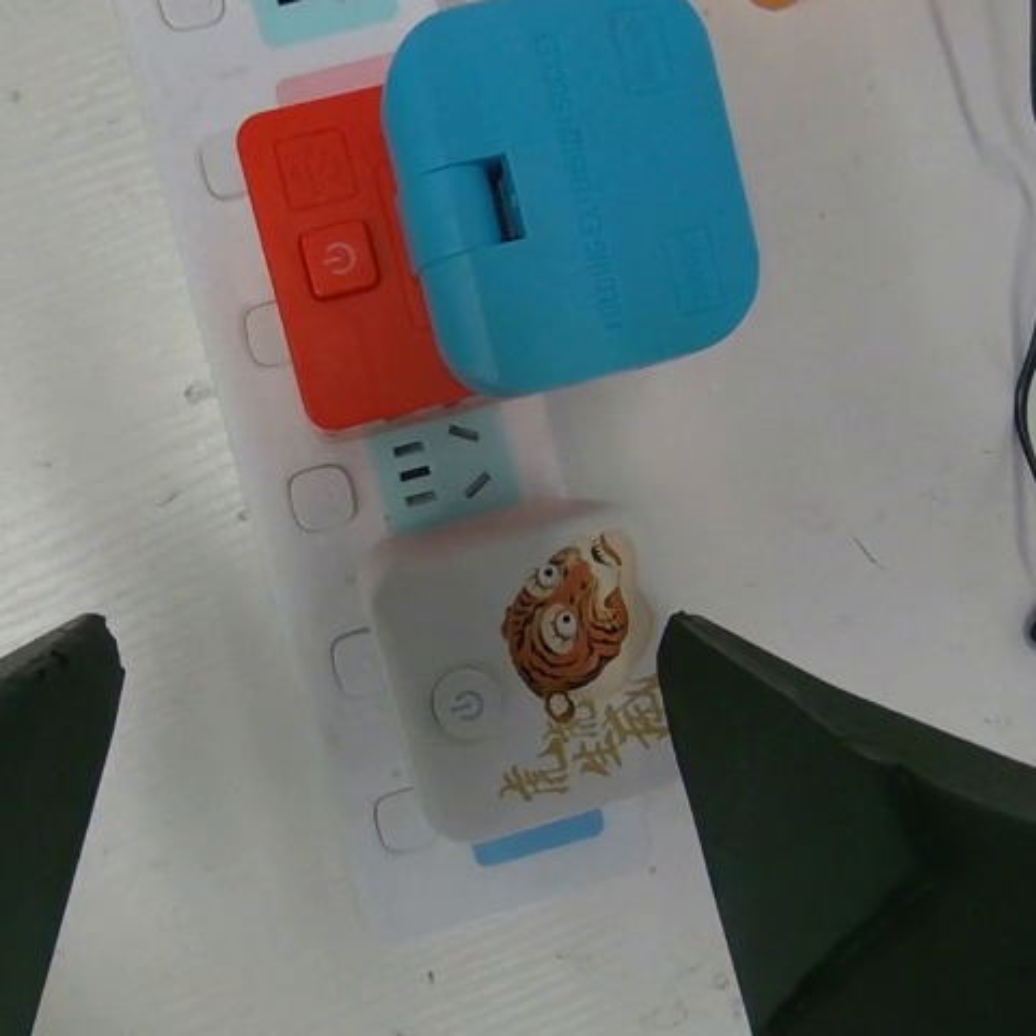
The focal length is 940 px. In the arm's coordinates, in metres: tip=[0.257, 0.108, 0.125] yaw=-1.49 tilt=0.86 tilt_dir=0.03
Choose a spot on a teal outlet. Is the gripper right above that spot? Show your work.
Teal outlet: pixel (445, 465)
Spot straight below the gripper: (384, 618)
Offset right in the image ≈ 0.018 m
Offset up in the image ≈ 0.031 m
Image right, in the arm's axes = (cos(yaw), sin(yaw)) = (cos(-1.49), sin(-1.49)) = (0.081, -0.997)
Image up, in the arm's axes = (-sin(yaw), cos(yaw)) = (0.997, 0.081)
Move = offset right × image right + offset up × image up = 0.018 × (0.081, -0.997) + 0.031 × (0.997, 0.081) = (0.032, -0.015) m
Goal = tip + move = (0.257, 0.108) + (0.032, -0.015) = (0.289, 0.093) m
Distance to move = √(0.032² + (-0.015)²) = 0.035 m
Lined up (within 0.02 m)? 0.035 ≥ 0.02, so no
